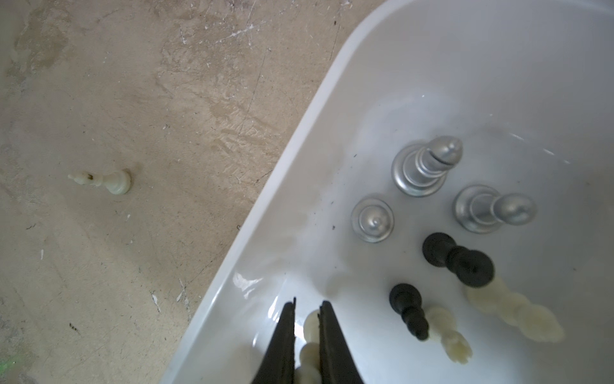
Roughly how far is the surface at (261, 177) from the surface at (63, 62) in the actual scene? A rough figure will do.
The straight-line distance between the surface at (261, 177) and the surface at (63, 62) is 25 centimeters.

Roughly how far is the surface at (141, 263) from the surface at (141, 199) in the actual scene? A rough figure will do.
The straight-line distance between the surface at (141, 263) and the surface at (141, 199) is 5 centimeters.

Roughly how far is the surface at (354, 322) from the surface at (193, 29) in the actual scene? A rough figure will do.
The straight-line distance between the surface at (354, 322) and the surface at (193, 29) is 25 centimeters.

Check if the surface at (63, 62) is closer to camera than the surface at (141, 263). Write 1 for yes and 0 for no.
0

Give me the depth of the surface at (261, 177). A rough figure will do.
The surface at (261, 177) sits 16 centimeters from the camera.

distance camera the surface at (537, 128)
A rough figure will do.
The camera is separated from the surface at (537, 128) by 11 centimeters.

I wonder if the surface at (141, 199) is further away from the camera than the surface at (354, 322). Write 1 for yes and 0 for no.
1

